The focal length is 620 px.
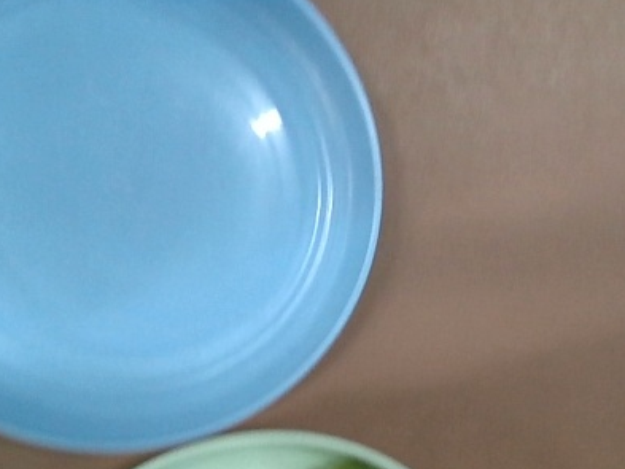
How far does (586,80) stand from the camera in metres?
0.277

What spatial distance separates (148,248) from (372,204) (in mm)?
92

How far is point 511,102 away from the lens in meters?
0.274

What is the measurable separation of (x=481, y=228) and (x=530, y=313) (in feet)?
0.155

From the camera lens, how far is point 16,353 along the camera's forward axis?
0.250 metres

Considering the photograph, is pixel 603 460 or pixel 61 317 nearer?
pixel 61 317

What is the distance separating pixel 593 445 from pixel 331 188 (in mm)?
180

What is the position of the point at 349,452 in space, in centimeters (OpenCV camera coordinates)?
(1.5, 8.9, 24.6)

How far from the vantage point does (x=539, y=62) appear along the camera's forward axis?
10.82 inches

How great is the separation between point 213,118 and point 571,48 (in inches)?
6.42

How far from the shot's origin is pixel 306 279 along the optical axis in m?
0.252

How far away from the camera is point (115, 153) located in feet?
0.838

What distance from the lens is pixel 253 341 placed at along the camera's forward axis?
0.252 metres

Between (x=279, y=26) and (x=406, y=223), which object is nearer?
(x=279, y=26)

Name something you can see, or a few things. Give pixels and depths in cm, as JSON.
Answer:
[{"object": "blue plate", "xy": [102, 164], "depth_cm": 25.6}]

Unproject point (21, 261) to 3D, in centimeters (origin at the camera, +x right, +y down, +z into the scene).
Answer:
(-11.4, 1.1, 25.4)

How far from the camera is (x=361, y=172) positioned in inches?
9.67
